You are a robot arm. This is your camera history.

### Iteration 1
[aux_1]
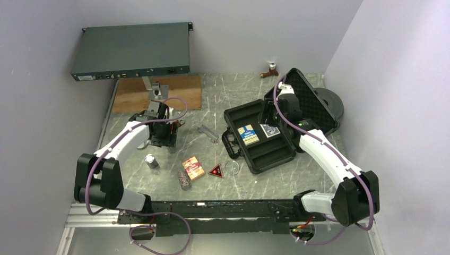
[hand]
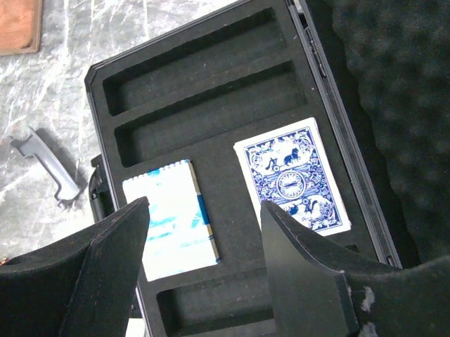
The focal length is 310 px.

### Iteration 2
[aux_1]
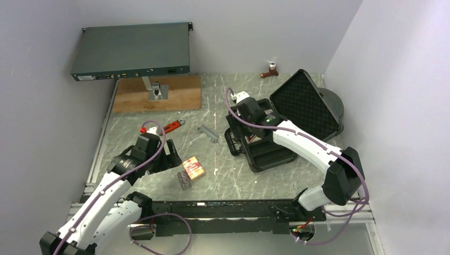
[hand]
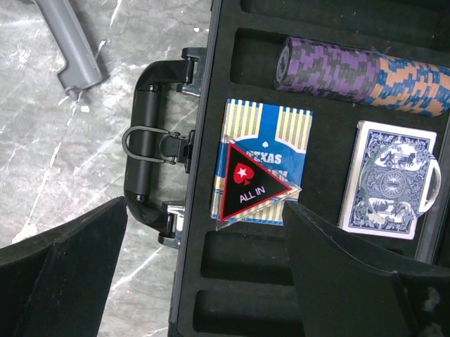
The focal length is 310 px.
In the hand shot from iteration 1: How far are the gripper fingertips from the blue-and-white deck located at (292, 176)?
Roughly 112 mm.
